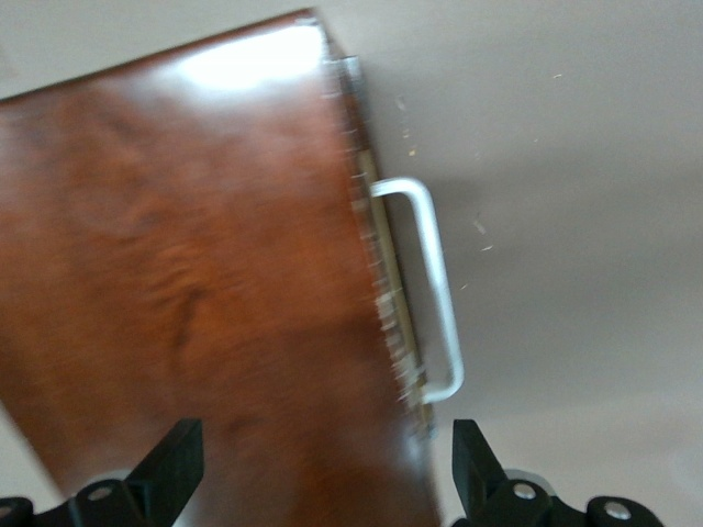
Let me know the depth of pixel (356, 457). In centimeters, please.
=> Measured from the camera, pixel (356, 457) is 27.1 cm away.
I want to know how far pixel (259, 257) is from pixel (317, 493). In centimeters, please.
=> Between pixel (259, 257) and pixel (317, 493), the distance is 17.1 cm.
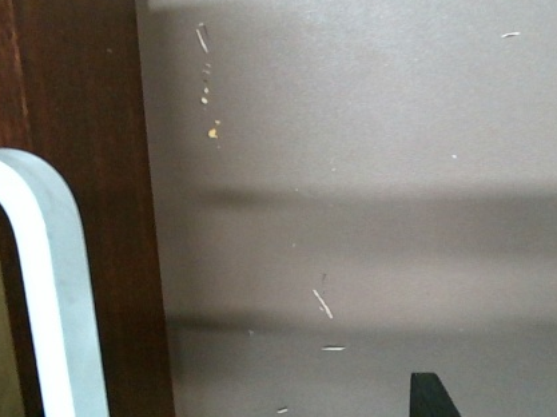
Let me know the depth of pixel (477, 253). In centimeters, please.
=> Measured from the camera, pixel (477, 253) is 23.4 cm away.
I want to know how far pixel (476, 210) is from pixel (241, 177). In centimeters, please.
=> Between pixel (476, 210) and pixel (241, 177), the distance is 11.2 cm.
